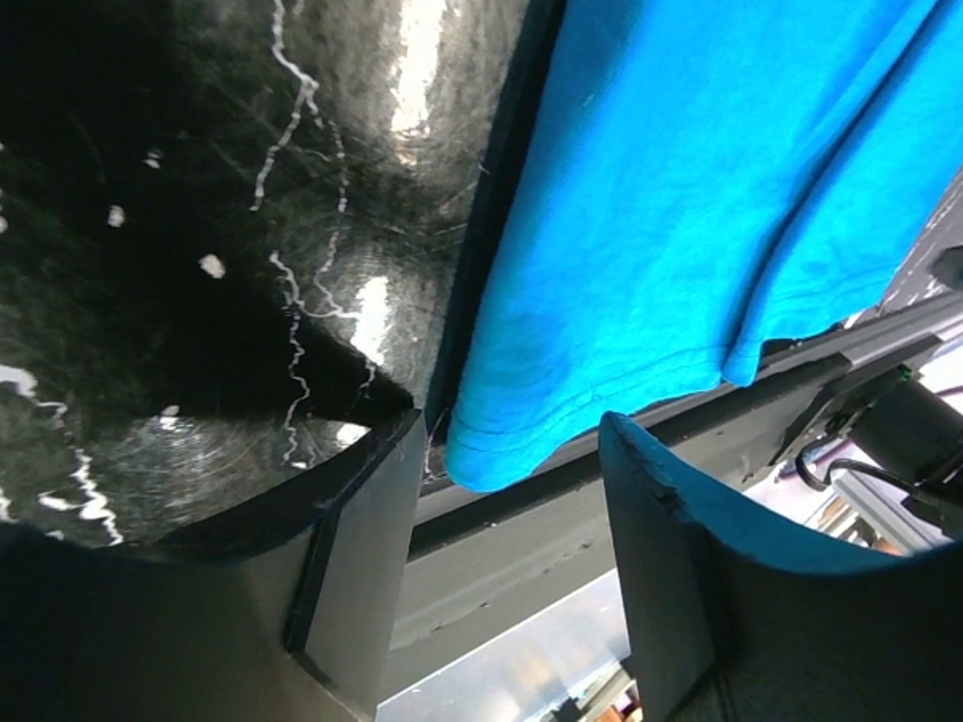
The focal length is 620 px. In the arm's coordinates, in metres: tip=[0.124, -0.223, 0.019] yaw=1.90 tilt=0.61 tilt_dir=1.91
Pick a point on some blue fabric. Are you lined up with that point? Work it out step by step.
Blue fabric: at (757, 123)
Where the gripper would land if it went straight down: (502, 421)
Gap right in the image ≈ 0.074 m
Gap up in the image ≈ 0.052 m
Image right, in the arm's axes = (cos(yaw), sin(yaw)) = (cos(1.90), sin(1.90)) = (-0.323, 0.946)
Image up, in the arm's axes = (-sin(yaw), cos(yaw)) = (-0.946, -0.323)
Move = gap right × image right + gap up × image up = 0.074 × (-0.323, 0.946) + 0.052 × (-0.946, -0.323) = (-0.073, 0.053) m
New position = tip + move = (0.124, -0.223) + (-0.073, 0.053) = (0.051, -0.170) m
Length of the move = √((-0.073)² + 0.053²) = 0.090 m
Lined up (within 0.02 m)? 0.090 ≥ 0.02, so no
